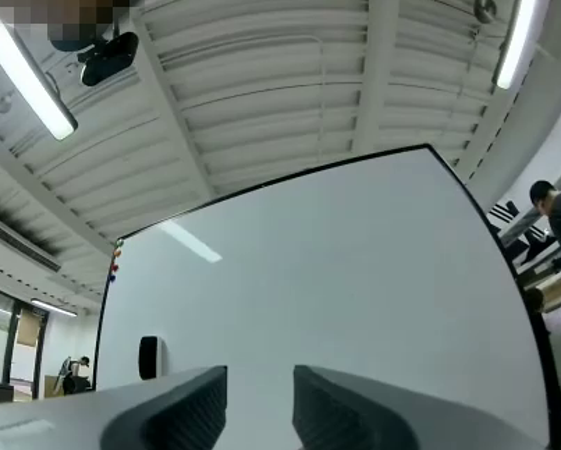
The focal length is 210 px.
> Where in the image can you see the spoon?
Not in this picture
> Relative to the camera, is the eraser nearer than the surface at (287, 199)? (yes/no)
Yes
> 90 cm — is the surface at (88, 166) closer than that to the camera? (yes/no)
No
